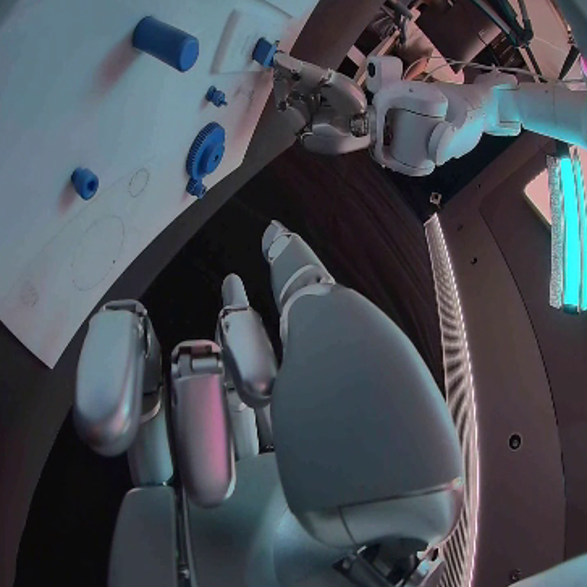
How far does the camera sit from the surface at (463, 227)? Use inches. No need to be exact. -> 80 in
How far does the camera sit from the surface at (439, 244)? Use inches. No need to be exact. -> 87 in
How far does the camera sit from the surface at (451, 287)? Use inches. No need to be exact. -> 68 in
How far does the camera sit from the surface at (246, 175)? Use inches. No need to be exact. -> 19 in
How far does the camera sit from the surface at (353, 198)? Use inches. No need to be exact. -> 60 in
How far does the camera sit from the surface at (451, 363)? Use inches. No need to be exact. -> 50 in
